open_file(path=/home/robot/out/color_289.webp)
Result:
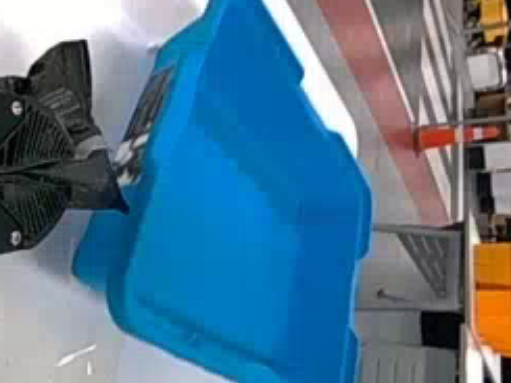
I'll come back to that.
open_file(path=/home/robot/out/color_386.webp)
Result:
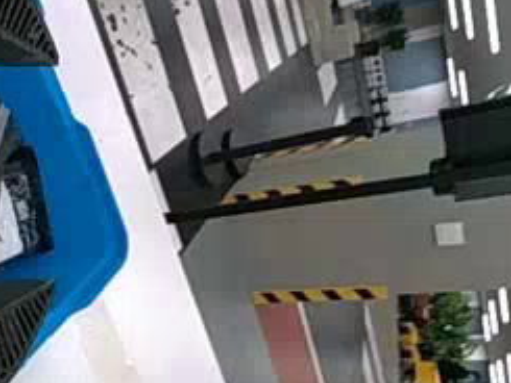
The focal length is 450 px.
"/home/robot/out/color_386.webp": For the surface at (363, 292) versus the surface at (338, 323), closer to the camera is the surface at (363, 292).
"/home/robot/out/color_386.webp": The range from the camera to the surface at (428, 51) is 1129.9 centimetres.
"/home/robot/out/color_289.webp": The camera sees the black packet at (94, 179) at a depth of 16.0 centimetres.
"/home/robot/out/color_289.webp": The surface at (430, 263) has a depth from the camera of 227.1 centimetres.
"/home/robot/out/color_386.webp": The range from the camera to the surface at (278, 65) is 447.0 centimetres.
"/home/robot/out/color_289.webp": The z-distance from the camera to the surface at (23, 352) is 23.2 centimetres.
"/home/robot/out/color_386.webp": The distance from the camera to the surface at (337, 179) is 249.9 centimetres.
